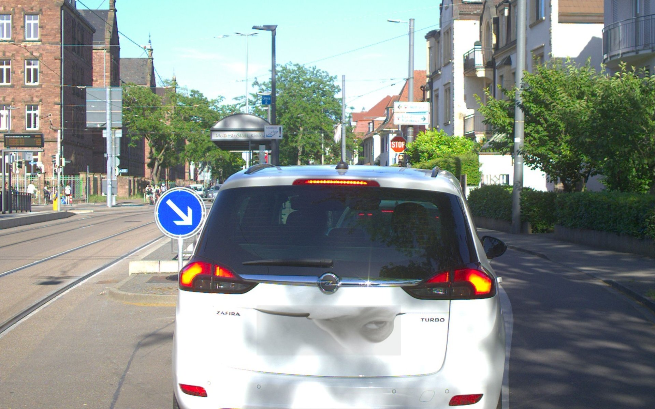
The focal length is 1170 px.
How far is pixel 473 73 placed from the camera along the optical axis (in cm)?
6685

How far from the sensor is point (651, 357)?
1087 cm

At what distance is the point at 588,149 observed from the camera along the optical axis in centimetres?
3056

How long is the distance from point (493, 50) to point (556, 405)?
59.4 meters

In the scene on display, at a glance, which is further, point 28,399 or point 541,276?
point 541,276

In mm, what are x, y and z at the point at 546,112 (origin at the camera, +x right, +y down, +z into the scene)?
(6521, -2564, 34526)

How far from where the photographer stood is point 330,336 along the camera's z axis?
590 centimetres

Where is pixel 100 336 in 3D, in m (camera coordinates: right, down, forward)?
(-2.23, 1.34, 11.60)

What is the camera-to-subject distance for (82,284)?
18.0 m

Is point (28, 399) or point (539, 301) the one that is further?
point (539, 301)

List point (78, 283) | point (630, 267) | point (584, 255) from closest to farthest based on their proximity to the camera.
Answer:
point (78, 283), point (630, 267), point (584, 255)

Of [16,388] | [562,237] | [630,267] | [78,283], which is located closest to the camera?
[16,388]

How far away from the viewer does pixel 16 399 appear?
8.20m

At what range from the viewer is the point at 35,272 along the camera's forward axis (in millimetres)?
20147

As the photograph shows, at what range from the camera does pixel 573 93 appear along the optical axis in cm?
3119

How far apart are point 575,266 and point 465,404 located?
17690 mm

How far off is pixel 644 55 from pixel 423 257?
32032mm

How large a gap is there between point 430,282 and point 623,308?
10064 millimetres

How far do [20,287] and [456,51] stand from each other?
55.4 m

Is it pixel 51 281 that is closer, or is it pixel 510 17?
pixel 51 281

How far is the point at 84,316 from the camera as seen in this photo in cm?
1339

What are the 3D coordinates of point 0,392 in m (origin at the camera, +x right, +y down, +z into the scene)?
(-2.39, 1.40, 8.60)

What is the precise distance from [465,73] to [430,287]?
61986 millimetres
